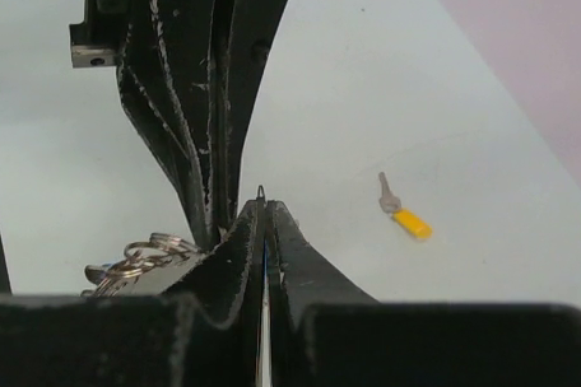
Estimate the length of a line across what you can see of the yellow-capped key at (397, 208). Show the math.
Actual size ≈ 7.1 cm
Opposite edges: (381, 189), (423, 238)
Size in pixels = √((423 − 381)² + (238 − 189)²) = 65 px
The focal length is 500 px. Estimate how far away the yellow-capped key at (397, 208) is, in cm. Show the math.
Distance from the camera = focal length × actual size ÷ size in pixels = 500 × 7.1 ÷ 65 = 54.6 cm
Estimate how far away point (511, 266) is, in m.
0.564
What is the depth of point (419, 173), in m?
0.599
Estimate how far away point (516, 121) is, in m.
0.704
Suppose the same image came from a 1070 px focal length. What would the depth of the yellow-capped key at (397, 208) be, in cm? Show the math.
Distance from the camera = focal length × actual size ÷ size in pixels = 1070 × 7.1 ÷ 65 = 116.9 cm
